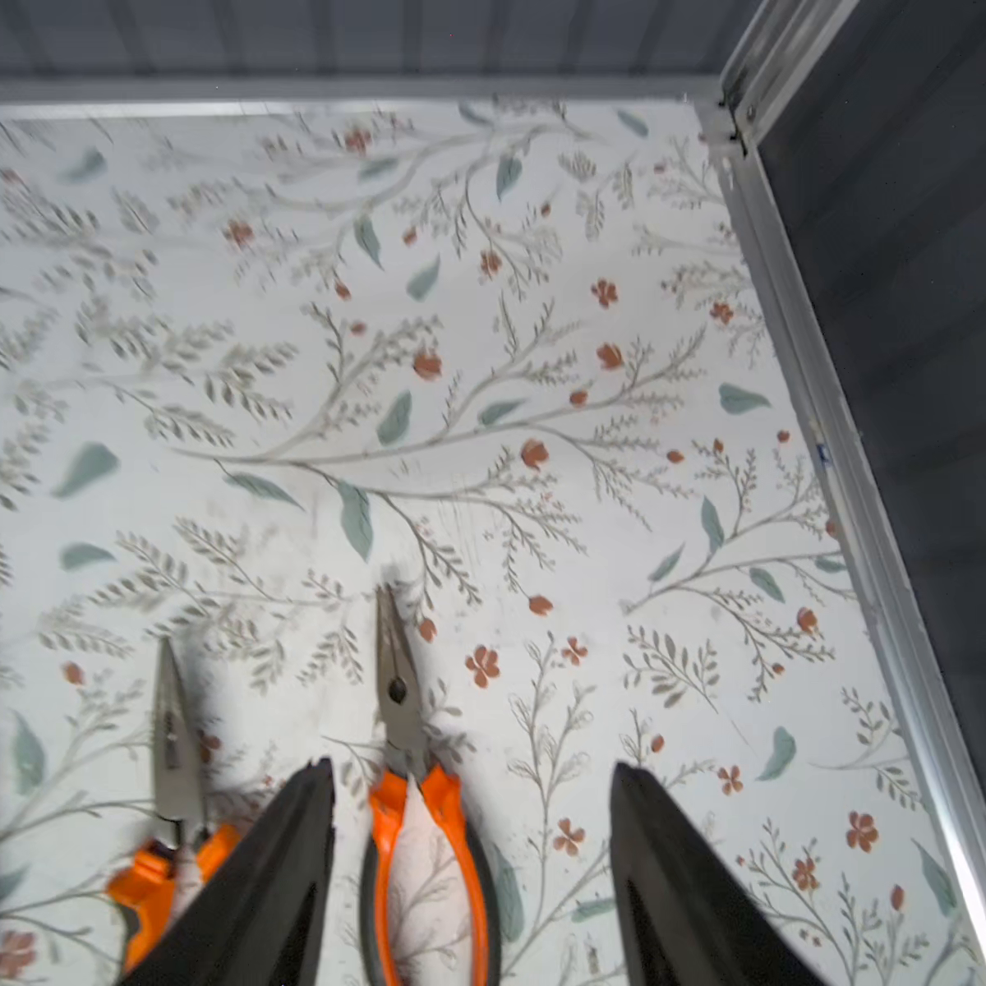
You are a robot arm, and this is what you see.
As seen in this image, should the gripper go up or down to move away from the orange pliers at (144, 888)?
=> up
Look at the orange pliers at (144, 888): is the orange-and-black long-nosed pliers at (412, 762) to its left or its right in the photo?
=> right
